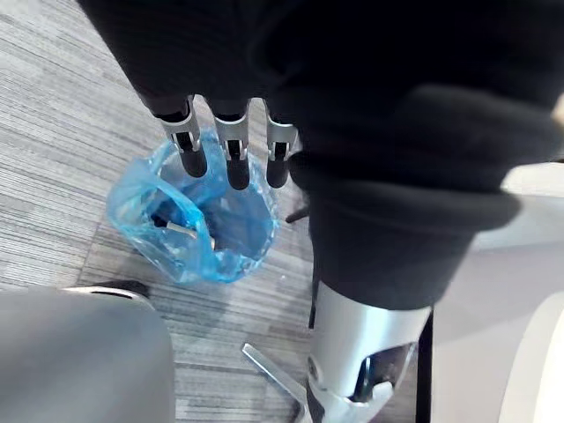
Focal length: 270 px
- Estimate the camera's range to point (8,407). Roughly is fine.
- Roughly 11 cm
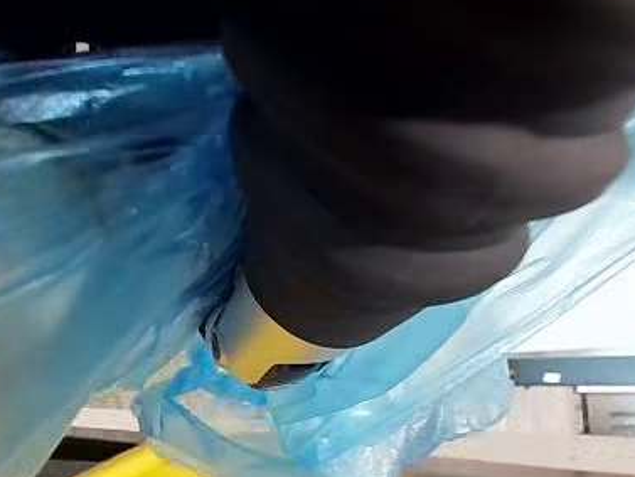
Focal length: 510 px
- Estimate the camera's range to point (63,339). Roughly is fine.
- Roughly 9 cm
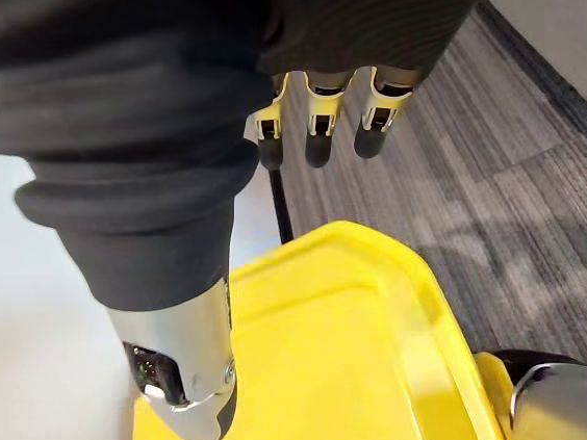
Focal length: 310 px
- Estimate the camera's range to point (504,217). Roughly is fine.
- Roughly 54 cm
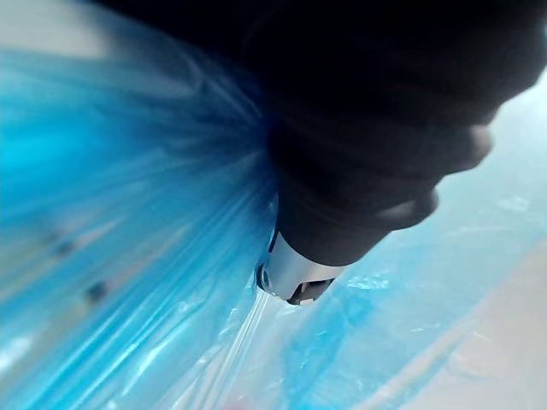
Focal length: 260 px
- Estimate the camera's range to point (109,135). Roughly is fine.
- Roughly 15 cm
